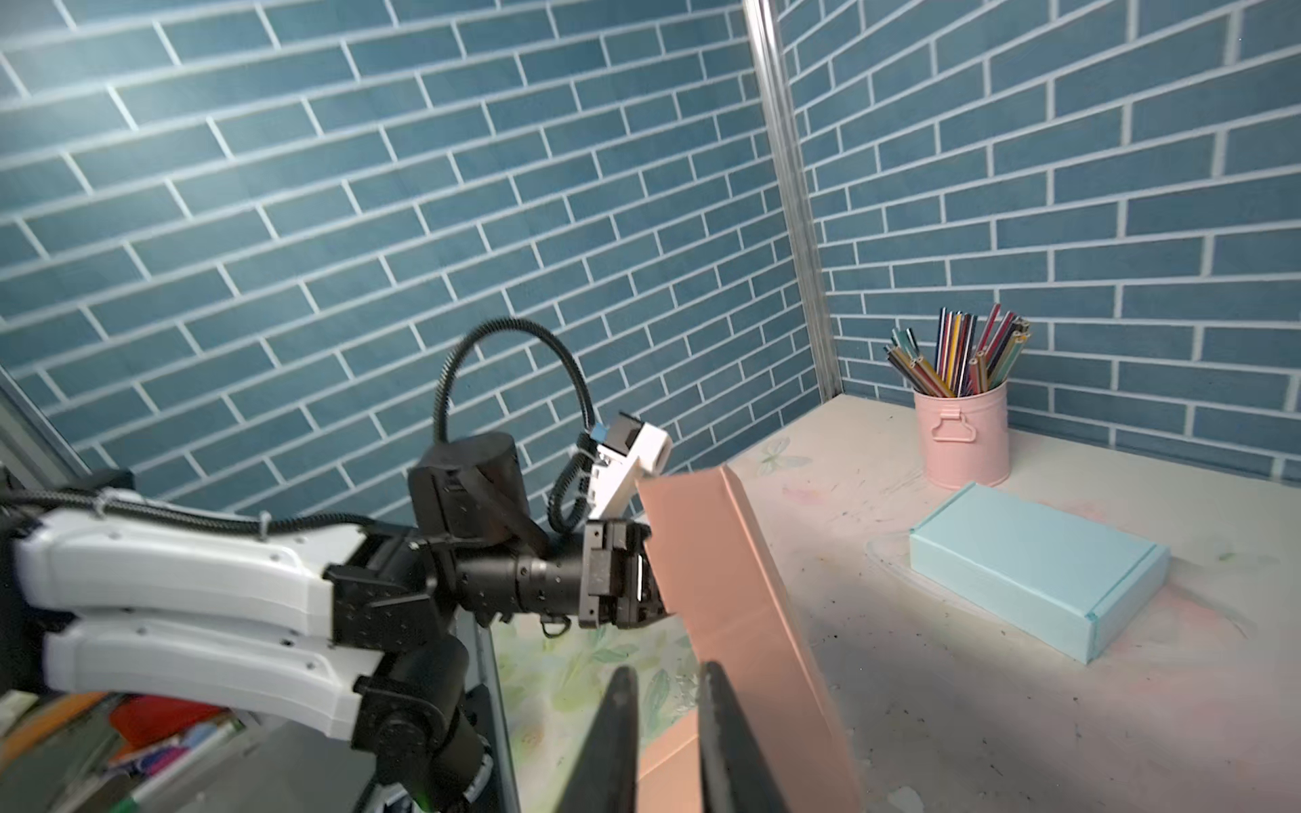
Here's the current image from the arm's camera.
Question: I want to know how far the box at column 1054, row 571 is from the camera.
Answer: about 14.9 inches

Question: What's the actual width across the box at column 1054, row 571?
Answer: about 4.5 inches

